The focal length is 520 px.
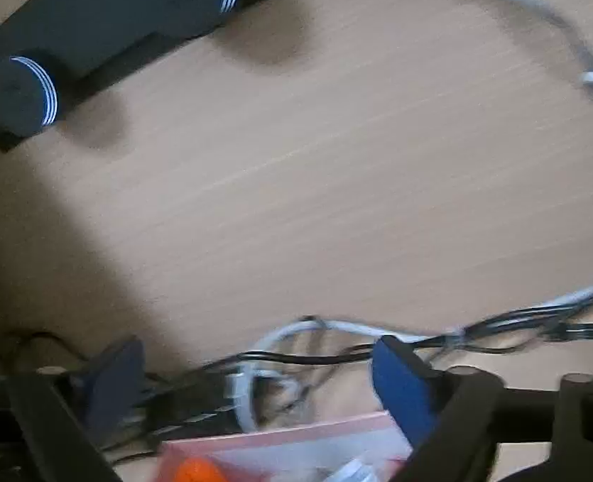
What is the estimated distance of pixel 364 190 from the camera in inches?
14.14

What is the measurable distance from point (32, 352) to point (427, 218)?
44.3cm

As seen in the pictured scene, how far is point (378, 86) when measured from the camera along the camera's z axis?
319mm

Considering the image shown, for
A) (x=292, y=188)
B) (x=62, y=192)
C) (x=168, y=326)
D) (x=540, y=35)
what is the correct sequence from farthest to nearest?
1. (x=168, y=326)
2. (x=62, y=192)
3. (x=292, y=188)
4. (x=540, y=35)

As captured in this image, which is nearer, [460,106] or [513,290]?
[460,106]

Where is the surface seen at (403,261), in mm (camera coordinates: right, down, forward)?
(78, 15, 383)

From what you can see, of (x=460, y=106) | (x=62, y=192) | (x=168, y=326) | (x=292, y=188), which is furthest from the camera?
(x=168, y=326)

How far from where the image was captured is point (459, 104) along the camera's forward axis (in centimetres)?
31.5

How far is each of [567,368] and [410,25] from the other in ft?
0.84

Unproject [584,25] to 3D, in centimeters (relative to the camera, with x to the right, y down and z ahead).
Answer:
(17.6, -12.6, 26.7)

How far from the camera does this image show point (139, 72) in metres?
0.34

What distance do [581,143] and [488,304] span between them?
5.57 inches

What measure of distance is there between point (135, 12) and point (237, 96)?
8.7cm

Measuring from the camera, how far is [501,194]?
342mm

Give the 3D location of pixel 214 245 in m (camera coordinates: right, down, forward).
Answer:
(-0.063, 0.004, 0.406)

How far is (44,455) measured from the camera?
2.49 inches

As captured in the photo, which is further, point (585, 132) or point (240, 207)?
point (240, 207)

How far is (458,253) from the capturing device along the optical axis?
372mm

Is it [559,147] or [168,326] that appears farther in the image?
[168,326]

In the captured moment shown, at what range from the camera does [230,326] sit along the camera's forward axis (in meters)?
0.45

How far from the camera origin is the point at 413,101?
0.32 metres

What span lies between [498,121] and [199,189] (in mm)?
215

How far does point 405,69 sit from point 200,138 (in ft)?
0.48
